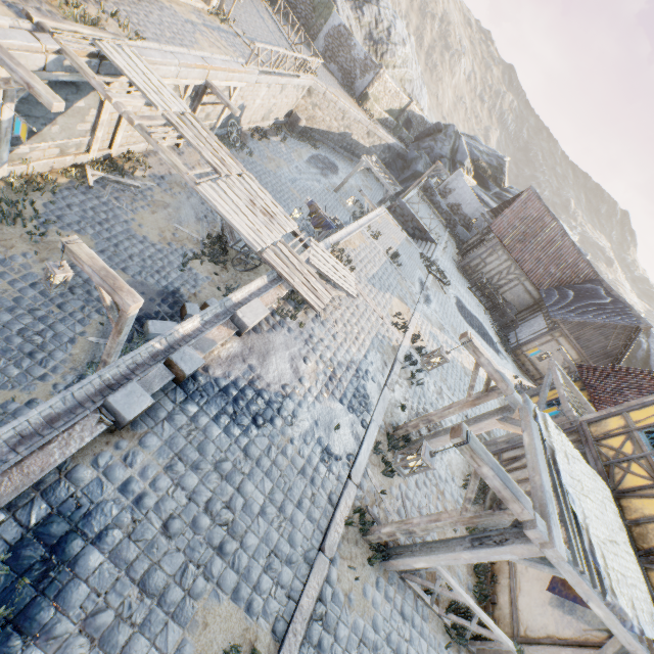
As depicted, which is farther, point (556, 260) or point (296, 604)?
point (556, 260)

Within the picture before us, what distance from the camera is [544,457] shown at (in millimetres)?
5539

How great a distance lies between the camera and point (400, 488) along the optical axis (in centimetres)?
729

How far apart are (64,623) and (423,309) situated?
13225mm

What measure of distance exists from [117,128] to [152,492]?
36.8 ft

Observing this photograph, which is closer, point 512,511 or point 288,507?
point 512,511

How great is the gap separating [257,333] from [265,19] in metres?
25.8

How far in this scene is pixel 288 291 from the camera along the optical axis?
800cm

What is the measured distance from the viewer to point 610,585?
4.53 m

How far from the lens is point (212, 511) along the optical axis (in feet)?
14.9

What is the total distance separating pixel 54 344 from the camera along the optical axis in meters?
7.18

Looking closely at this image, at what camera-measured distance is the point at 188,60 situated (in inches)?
427

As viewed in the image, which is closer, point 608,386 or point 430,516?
point 430,516

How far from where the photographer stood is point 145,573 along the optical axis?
3.75 m

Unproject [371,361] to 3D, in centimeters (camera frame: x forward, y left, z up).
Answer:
(918, -125, -96)

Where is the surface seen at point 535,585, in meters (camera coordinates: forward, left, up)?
(6.83, -4.36, -5.39)

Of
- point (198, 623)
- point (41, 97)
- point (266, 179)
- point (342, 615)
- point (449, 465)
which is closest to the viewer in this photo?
point (198, 623)

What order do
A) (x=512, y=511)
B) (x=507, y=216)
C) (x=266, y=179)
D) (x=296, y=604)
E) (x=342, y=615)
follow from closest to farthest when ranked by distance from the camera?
(x=512, y=511) < (x=296, y=604) < (x=342, y=615) < (x=266, y=179) < (x=507, y=216)

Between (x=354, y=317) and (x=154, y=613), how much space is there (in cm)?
757

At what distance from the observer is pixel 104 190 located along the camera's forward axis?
10.2 metres

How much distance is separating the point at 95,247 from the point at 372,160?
1919 cm

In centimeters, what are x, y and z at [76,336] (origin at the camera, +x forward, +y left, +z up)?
(755, 579, -22)

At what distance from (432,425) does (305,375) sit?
15.5ft
